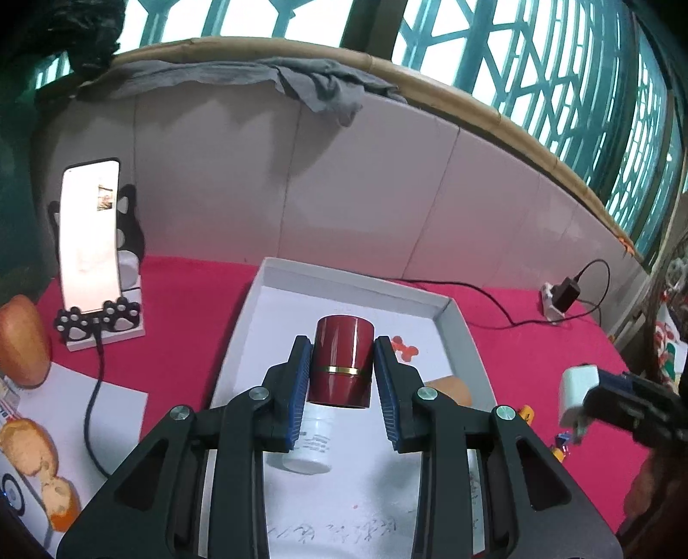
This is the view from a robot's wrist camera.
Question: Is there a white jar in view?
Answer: yep

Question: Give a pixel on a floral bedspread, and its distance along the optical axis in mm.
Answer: The camera can't see the floral bedspread from here.

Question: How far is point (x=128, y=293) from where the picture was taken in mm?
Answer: Along the camera's viewing axis, point (x=128, y=293) is 231 mm out.

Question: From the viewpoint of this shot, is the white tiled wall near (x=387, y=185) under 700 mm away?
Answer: yep

